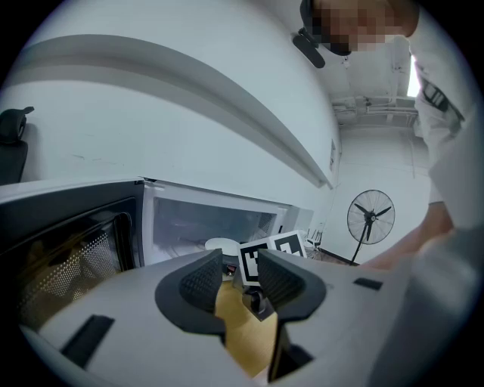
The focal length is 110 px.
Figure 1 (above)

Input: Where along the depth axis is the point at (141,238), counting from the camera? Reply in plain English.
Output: The point at (141,238) sits about 15.8 cm away.
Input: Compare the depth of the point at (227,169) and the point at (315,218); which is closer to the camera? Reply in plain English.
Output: Pretty sure it's the point at (227,169).
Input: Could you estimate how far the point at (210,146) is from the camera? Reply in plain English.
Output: Estimated at 62.5 cm.
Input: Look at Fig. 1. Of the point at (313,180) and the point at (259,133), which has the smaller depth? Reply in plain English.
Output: It's the point at (259,133).
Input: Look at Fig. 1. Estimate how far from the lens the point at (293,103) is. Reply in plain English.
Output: Its depth is about 77.9 cm.
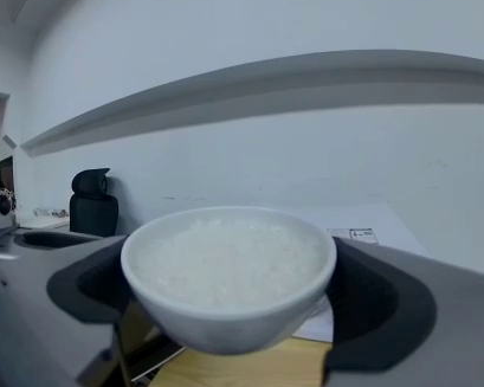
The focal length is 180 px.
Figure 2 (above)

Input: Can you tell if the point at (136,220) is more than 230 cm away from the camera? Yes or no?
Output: no
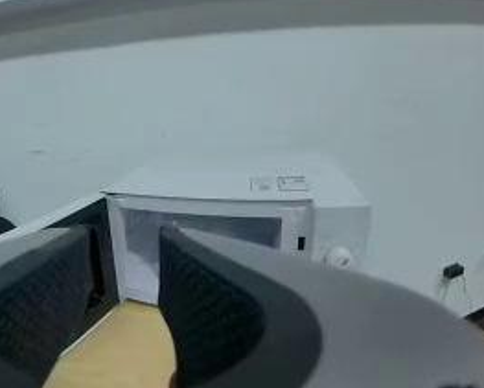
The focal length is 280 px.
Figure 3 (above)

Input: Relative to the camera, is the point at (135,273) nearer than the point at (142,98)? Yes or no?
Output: yes
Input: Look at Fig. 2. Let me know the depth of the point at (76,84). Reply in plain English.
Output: It's roughly 79.0 cm from the lens.
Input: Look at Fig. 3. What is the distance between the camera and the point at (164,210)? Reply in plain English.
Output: Roughly 50.8 cm.
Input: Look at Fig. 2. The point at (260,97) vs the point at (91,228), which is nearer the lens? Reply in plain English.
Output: That's the point at (260,97).
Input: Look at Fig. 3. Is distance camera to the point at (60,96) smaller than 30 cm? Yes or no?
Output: no
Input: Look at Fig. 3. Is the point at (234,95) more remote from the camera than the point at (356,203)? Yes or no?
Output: yes
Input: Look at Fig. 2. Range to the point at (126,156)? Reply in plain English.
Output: About 96.1 cm.
